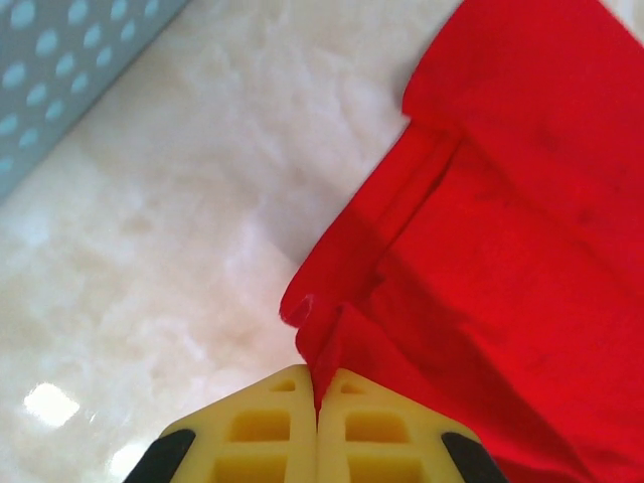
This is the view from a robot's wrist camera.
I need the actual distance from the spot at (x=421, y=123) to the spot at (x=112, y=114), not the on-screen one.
approx. 15.3 cm
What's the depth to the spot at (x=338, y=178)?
approx. 20.0 cm
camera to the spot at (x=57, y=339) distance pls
approx. 17.1 cm
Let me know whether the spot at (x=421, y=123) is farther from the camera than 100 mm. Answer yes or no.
yes
